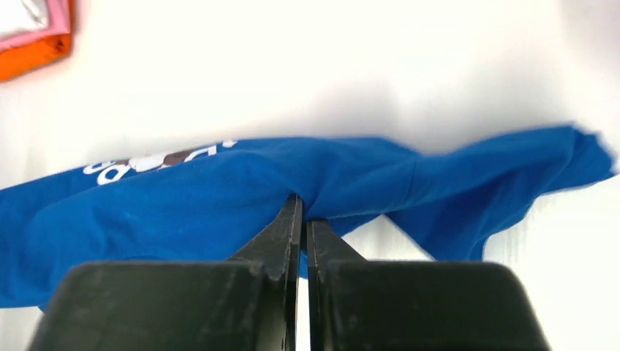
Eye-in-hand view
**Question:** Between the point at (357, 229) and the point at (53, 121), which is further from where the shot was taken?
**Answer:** the point at (53, 121)

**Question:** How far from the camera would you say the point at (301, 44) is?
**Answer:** 30.1 cm

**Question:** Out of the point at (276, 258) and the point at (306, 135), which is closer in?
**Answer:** the point at (276, 258)

